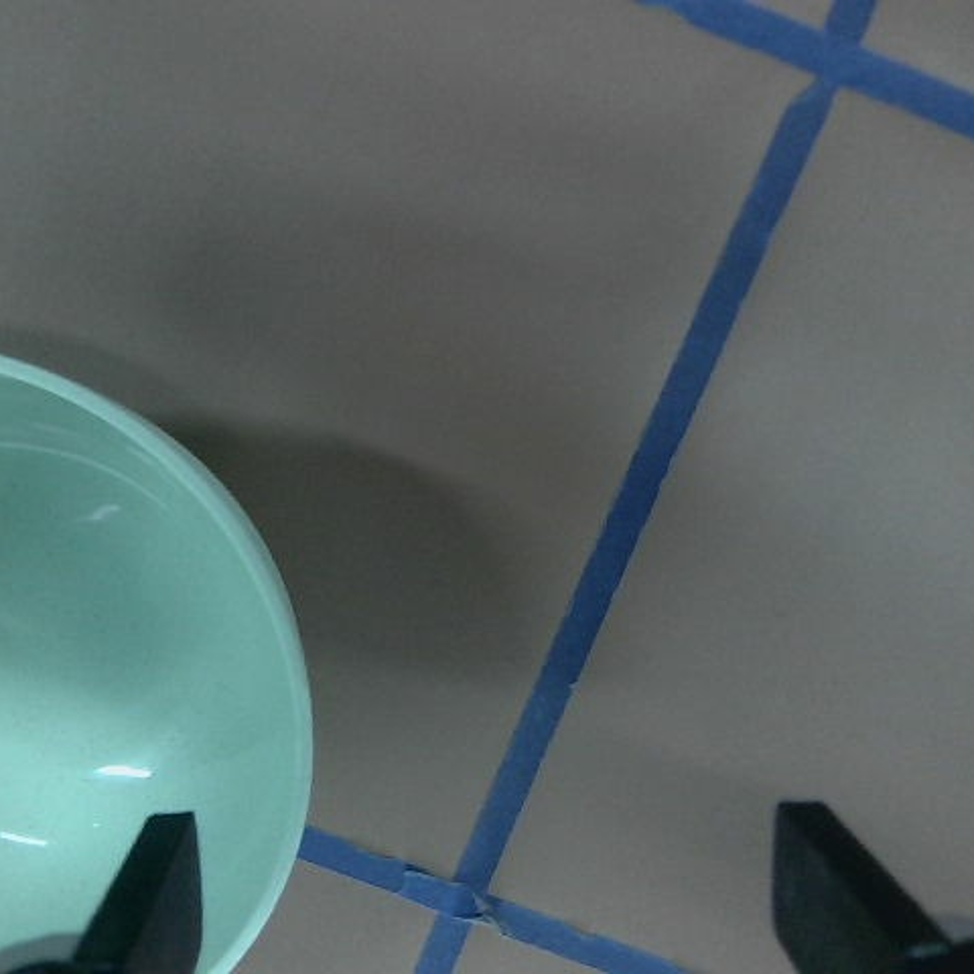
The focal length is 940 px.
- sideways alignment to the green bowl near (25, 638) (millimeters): 109 to the left
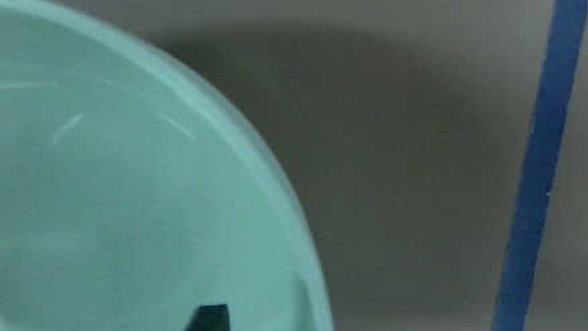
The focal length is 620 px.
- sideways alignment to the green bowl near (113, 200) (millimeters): 86 to the left
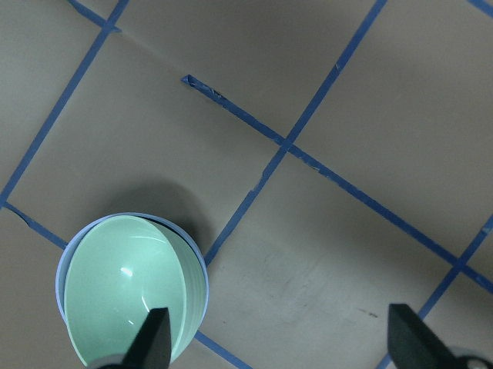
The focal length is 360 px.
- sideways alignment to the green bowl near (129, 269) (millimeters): 150 to the left
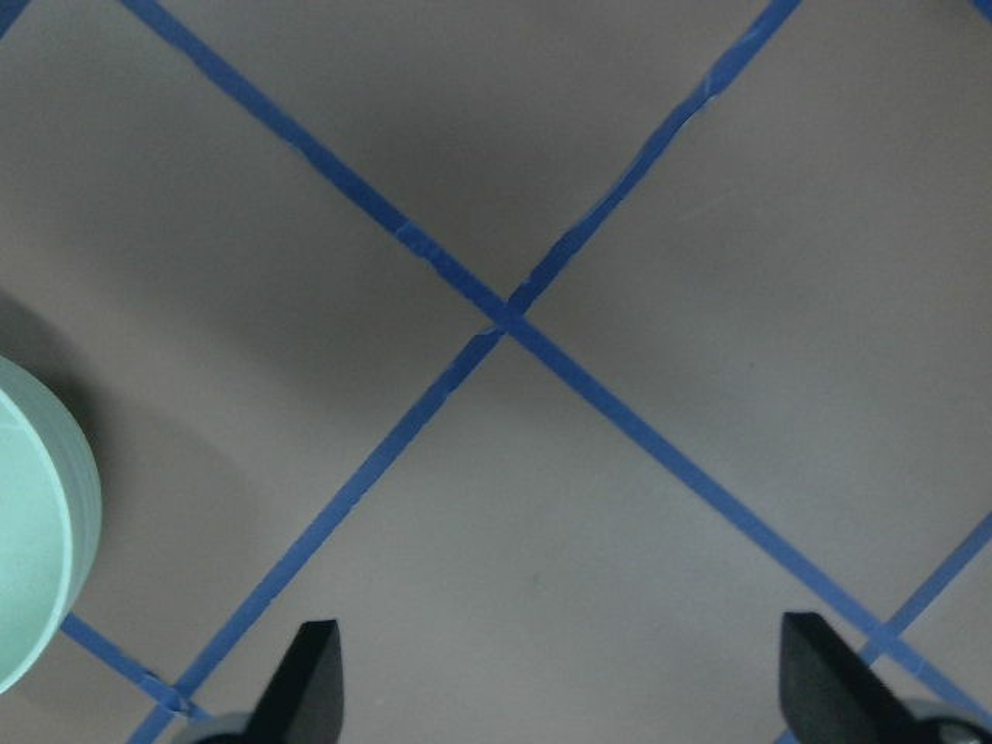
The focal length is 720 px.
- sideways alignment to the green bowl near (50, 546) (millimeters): 204 to the left
